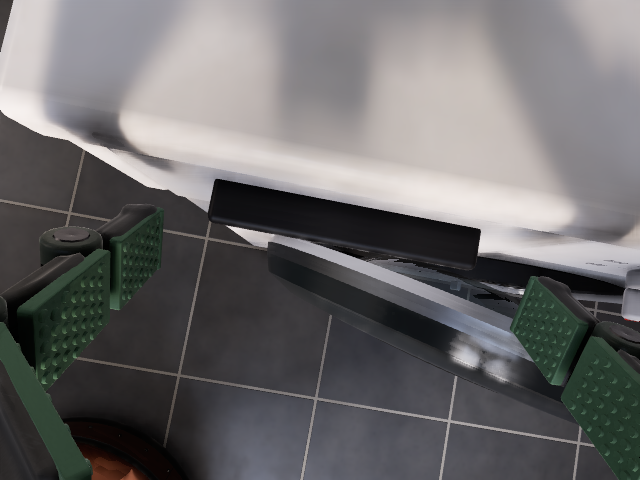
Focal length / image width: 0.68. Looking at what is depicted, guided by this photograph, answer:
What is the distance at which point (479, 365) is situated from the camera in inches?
12.40

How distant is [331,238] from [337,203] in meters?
0.015

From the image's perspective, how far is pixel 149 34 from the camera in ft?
0.433

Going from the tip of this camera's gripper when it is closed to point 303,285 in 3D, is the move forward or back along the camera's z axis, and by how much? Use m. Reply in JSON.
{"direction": "forward", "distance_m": 0.229}

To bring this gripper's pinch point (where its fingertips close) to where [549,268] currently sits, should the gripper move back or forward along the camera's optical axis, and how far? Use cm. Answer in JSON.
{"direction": "forward", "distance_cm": 20.7}

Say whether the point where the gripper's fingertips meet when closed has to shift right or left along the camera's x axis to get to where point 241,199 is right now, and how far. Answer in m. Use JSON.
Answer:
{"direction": "left", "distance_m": 0.042}

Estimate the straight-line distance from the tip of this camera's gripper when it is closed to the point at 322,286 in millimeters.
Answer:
209

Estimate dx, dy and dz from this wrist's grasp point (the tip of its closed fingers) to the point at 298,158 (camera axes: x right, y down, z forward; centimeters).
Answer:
(-1.6, -3.6, -3.6)

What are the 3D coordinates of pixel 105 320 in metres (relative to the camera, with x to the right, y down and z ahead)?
(-0.063, 0.024, 0.130)

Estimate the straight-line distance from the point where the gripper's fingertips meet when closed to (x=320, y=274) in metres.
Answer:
0.208

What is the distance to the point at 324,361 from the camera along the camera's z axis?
0.975m

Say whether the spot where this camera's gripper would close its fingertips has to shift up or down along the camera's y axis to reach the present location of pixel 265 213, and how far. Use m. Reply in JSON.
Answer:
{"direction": "up", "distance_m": 0.023}

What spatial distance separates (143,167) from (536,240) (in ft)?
0.560

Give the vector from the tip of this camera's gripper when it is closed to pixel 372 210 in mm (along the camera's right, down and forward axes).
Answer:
(13, -24, 16)

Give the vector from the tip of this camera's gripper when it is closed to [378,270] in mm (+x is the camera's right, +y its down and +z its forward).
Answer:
(36, 12, 173)

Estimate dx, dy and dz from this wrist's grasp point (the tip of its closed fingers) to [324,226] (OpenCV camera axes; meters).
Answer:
(-0.007, -0.017, 0.014)

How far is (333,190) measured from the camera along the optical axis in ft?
0.503

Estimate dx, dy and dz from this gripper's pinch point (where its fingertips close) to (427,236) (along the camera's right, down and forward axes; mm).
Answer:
(36, -13, 16)

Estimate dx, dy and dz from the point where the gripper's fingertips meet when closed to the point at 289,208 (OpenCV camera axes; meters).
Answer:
(-0.022, -0.025, 0.013)
